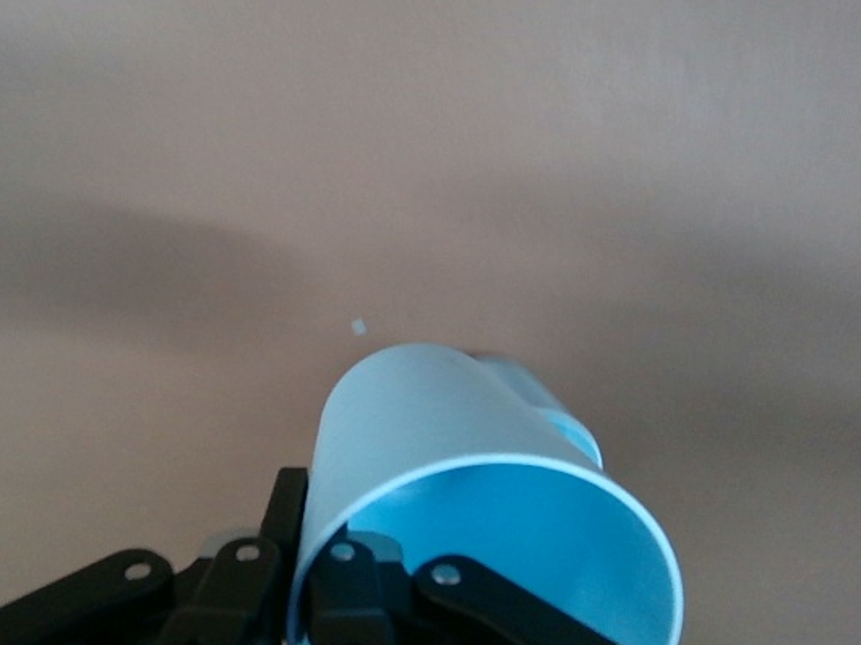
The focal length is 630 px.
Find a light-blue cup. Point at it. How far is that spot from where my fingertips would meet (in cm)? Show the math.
Where the fingertips would meet: at (311, 528), depth: about 16.4 cm
Light-blue cup: at (448, 452), depth: about 11.1 cm
Forward = object depth - fingertip depth = 11.1 - 16.4 = -5.3 cm
Right of the fingertips: about 2.8 cm
Down from the fingertips: about -3.3 cm
Straight-line distance = sqrt(forward^2 + right^2 + down^2) = sqrt((-5.3)^2 + 2.8^2 + (-3.3)^2) = 6.8 cm
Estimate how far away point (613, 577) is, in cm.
13.7
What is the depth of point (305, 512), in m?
0.136
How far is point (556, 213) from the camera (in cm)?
34.7
